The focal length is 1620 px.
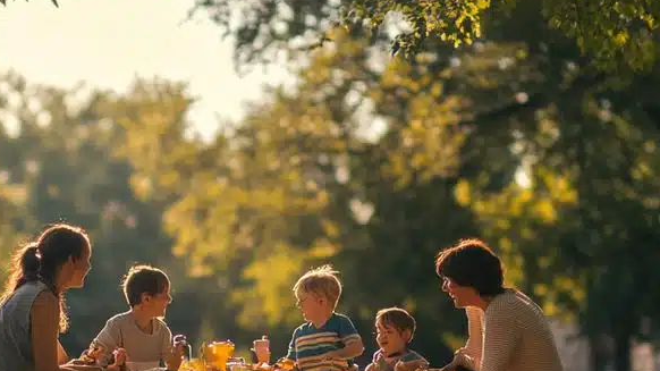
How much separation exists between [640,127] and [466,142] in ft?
10.4

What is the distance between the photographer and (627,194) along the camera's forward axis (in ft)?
131

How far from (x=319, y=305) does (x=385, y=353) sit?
3.24 ft

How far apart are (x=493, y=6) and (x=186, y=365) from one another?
545 centimetres

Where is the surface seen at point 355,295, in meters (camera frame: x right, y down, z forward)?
(0.60, 2.60, 38.29)

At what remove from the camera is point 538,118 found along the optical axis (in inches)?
1176

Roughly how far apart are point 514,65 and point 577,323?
2367 centimetres

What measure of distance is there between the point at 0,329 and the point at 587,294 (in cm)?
3559

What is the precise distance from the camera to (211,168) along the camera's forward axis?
1418 inches

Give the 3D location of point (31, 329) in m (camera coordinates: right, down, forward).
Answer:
(-2.11, 1.02, 11.35)

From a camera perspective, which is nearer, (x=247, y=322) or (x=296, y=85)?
(x=296, y=85)

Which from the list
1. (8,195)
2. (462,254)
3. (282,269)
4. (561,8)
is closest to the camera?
(462,254)

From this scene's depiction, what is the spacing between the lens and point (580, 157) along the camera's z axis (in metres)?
29.7

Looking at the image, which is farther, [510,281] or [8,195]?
[8,195]

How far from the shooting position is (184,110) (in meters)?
35.4

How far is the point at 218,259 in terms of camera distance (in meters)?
41.0

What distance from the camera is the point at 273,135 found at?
3285 cm

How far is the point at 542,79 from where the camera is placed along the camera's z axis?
2759cm

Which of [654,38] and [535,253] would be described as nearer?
[654,38]

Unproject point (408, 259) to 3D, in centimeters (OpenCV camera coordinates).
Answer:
(181, 169, 3725)

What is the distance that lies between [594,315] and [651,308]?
1687 mm

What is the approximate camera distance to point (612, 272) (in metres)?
43.8

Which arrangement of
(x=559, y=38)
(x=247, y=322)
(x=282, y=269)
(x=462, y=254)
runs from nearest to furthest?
(x=462, y=254)
(x=559, y=38)
(x=282, y=269)
(x=247, y=322)
